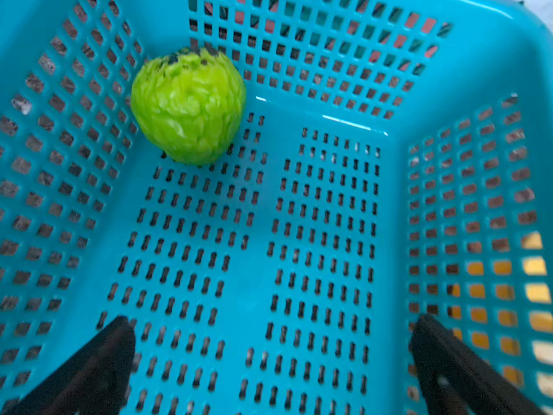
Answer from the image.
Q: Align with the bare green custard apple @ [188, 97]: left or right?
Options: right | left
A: left
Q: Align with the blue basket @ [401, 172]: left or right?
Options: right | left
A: right
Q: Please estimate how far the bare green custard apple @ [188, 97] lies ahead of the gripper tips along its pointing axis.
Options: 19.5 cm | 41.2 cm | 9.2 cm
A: 9.2 cm
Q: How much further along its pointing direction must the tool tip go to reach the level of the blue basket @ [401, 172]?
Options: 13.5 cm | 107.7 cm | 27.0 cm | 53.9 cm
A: 13.5 cm
